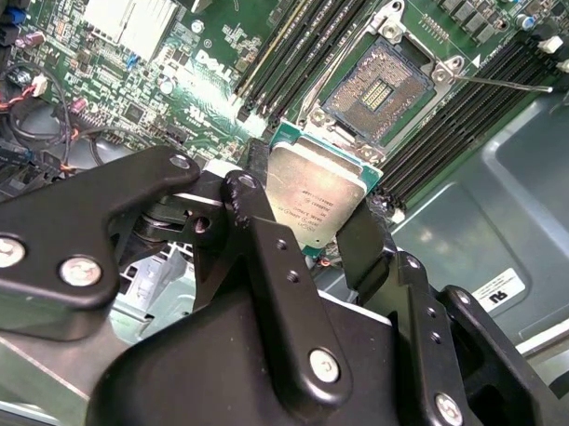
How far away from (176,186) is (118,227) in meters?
0.021

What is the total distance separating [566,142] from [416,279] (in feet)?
0.602

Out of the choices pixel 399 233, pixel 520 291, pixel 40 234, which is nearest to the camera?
pixel 40 234

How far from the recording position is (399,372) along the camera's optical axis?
0.264ft

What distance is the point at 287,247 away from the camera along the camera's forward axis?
0.288 feet

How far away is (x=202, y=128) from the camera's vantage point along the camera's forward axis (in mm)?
272

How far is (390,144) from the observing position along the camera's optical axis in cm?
27.3

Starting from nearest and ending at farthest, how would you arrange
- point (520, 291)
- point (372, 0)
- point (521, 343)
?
point (521, 343), point (520, 291), point (372, 0)

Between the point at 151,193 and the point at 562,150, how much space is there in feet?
0.796

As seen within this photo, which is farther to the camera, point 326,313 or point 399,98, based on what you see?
point 399,98

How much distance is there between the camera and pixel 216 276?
103 millimetres

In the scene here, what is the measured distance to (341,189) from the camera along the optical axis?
0.475 feet

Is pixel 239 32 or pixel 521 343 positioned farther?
pixel 239 32

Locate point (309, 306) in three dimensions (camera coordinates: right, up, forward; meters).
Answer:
(0.005, -0.019, 0.074)

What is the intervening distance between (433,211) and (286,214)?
0.177 meters

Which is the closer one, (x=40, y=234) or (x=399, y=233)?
(x=40, y=234)

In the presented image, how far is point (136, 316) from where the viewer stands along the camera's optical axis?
27.4cm

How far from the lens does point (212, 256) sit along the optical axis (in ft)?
0.370

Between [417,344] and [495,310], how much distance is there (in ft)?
0.492

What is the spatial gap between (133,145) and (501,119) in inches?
10.72

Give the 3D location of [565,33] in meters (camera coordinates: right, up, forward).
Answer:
(0.175, 0.111, 0.225)

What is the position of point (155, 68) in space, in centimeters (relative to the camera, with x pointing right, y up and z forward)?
(-8.7, 9.8, 24.7)

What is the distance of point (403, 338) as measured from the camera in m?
0.088
